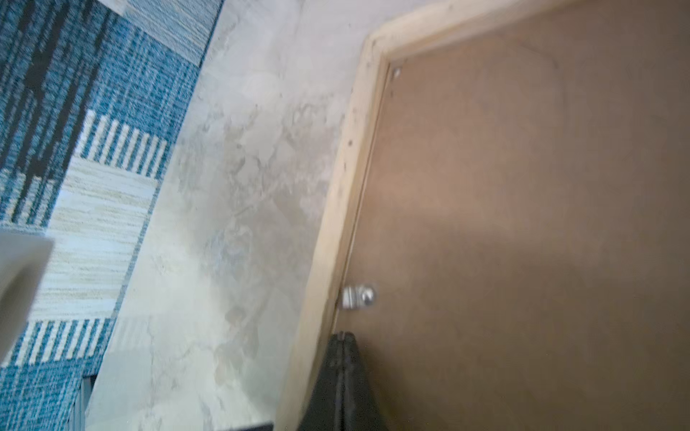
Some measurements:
For this photo, is the small metal clip at <358, 297> or the backing board at <522, 224> closer to the camera? Use a full sentence.
Between the small metal clip at <358, 297> and the backing board at <522, 224>, the one that comes first in depth is the backing board.
For this photo, is the spot at <439, 361> or the spot at <291, 145> closer to the camera? Use a full sentence.
Between the spot at <439, 361> and the spot at <291, 145>, the one that comes first in depth is the spot at <439, 361>.
For this photo, is the spot at <212, 364> or the spot at <156, 103> closer to the camera? Use a full sentence.
Between the spot at <212, 364> and the spot at <156, 103>, the one that comes first in depth is the spot at <212, 364>.
For this photo, is the spot at <553, 128> or the spot at <128, 218> closer to the camera? Use a full sentence.
Between the spot at <553, 128> and the spot at <128, 218>, the one that comes first in depth is the spot at <553, 128>.
Less than 6.5 inches from the camera: is that where the spot at <402, 389> is? (Y/N)
Y
Estimate the real-world distance between the backing board at <522, 224> and the small metal clip at <358, 297>. No need to be exact. Use a full sentence.
The vector from the backing board at <522, 224> to the small metal clip at <358, 297> has a length of 3 inches.
